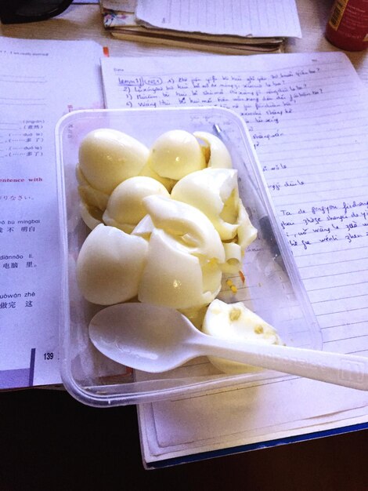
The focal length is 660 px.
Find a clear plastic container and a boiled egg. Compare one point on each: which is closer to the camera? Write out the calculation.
Clear plastic container: at (257, 269), depth ≈ 35.3 cm
Boiled egg: at (180, 256), depth ≈ 30.5 cm
Comparison: 30.5 < 35.3
Answer: boiled egg
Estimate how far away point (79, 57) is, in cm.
44.9
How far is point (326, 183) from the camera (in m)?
0.417
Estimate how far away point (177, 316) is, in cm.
31.1
